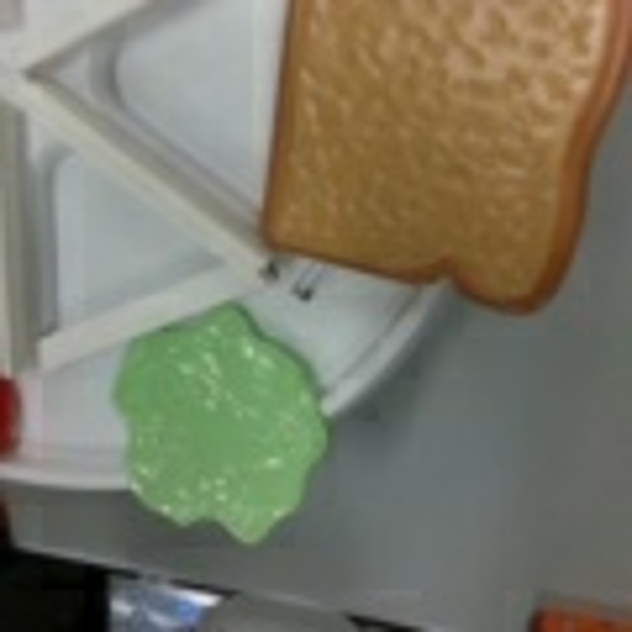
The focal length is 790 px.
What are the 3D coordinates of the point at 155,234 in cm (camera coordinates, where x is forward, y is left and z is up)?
(23.9, 5.6, 3.2)

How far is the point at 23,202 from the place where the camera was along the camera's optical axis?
23.4cm

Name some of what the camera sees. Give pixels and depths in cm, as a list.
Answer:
- toast (439,134): 19.5 cm
- lettuce (223,423): 24.9 cm

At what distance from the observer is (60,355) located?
0.25 m

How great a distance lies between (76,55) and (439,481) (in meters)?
0.22

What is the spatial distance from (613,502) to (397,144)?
0.671 ft

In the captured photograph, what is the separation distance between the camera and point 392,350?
0.763 ft

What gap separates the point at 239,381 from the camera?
246 mm

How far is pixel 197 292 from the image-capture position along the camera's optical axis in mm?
237

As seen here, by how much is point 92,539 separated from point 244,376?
19.7 cm

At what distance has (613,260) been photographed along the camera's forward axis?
0.985ft

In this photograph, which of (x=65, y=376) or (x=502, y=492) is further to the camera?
(x=502, y=492)

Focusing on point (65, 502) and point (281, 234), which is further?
point (65, 502)

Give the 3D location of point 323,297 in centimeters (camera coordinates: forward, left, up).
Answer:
(23.9, 0.5, 1.3)

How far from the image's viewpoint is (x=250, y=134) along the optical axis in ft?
0.73

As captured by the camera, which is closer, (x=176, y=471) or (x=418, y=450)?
(x=176, y=471)

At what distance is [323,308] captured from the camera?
24.0 cm

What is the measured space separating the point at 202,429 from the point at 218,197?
0.07 metres
